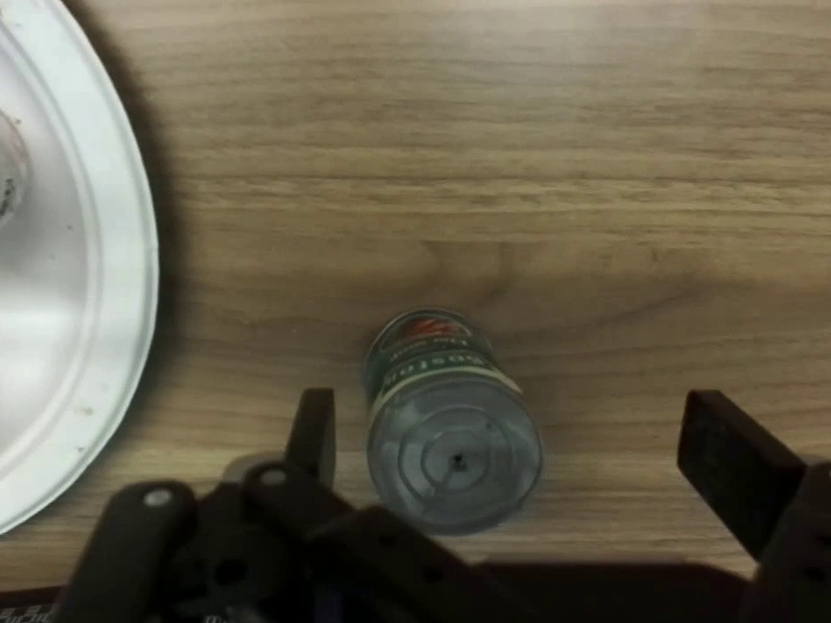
For the green-lidded jar located at column 453, row 434, the width is 0.04 m.
The z-distance from the camera to the green-lidded jar located at column 453, row 434 is 0.16 m.
